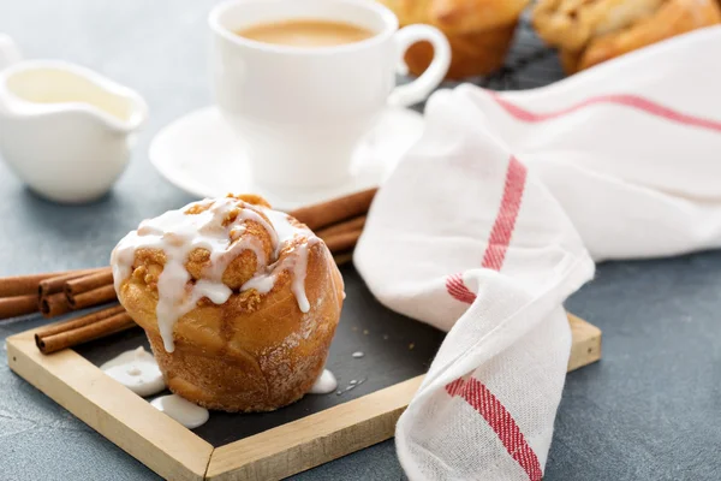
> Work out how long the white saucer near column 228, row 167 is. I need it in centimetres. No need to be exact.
About 13 centimetres.
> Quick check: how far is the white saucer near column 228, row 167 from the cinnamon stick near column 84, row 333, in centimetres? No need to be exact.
It comes to 19 centimetres.
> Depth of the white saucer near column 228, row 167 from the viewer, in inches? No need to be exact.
Roughly 32 inches.
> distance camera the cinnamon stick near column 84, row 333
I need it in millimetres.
That's 635 millimetres.
